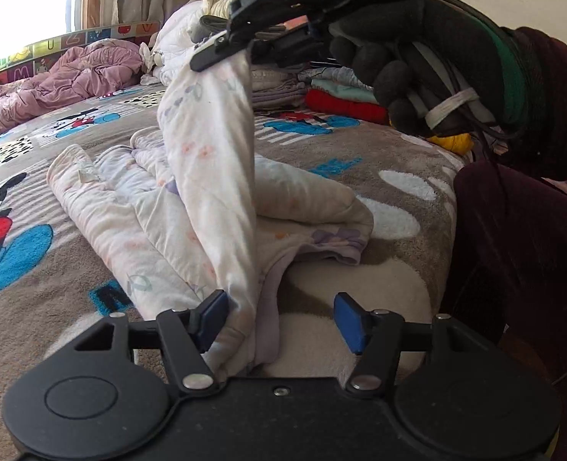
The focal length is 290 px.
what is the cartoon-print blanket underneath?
the white padded cloth item
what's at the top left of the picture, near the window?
it's a crumpled pink blanket or bedding.
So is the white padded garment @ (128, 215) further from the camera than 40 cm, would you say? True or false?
false
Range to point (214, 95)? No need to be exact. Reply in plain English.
The picture puts point (214, 95) at a depth of 19 cm.
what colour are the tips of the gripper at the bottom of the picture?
the gripper tips are blue.
